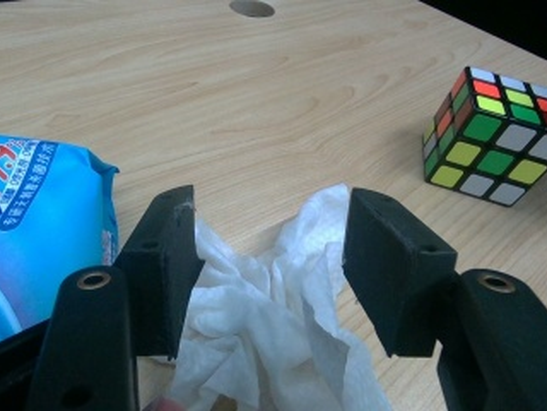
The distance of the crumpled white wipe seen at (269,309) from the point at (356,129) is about 0.181 metres.
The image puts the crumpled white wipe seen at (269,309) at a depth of 0.138 metres.
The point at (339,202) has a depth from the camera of 0.189 metres.
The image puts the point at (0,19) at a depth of 0.294 metres.
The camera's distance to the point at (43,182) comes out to 0.112 metres.
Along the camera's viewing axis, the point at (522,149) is 0.222 metres out.
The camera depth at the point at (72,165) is 0.120 metres.
